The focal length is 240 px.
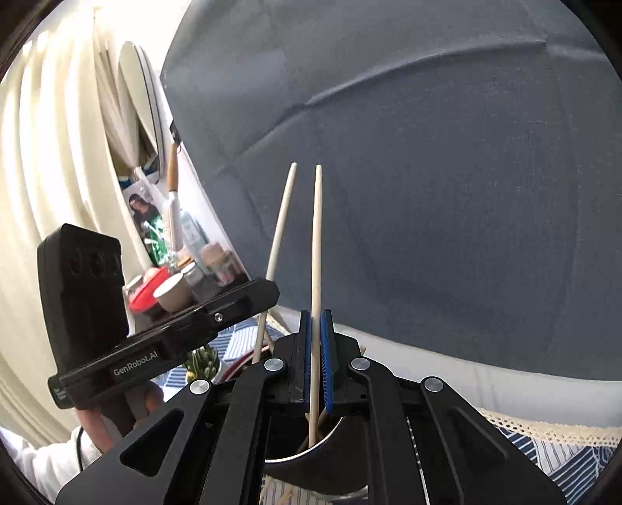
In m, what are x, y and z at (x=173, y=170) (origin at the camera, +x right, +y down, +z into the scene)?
(-0.303, -0.196, 0.446)

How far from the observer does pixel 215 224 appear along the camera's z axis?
1.809ft

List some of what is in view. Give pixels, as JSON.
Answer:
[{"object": "cluttered shelf", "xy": [183, 272]}, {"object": "cup", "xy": [311, 462]}]

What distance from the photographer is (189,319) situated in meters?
0.103

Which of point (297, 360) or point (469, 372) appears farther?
point (469, 372)

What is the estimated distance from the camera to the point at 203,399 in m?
0.061

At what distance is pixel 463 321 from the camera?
198 millimetres

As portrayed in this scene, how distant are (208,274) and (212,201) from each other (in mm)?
268

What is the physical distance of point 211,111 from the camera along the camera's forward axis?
0.948 ft

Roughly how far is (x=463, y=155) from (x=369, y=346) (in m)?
0.295

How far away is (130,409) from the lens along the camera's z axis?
0.311ft

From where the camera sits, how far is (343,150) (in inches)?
7.51

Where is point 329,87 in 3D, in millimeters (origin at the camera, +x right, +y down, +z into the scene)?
(15, -140, 160)

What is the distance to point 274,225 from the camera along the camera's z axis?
34.4 cm

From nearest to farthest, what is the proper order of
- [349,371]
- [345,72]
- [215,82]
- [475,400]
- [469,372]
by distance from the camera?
[349,371]
[345,72]
[475,400]
[469,372]
[215,82]

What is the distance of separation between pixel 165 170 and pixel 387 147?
2.291 ft

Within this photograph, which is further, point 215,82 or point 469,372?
point 215,82

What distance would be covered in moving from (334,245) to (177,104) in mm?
428
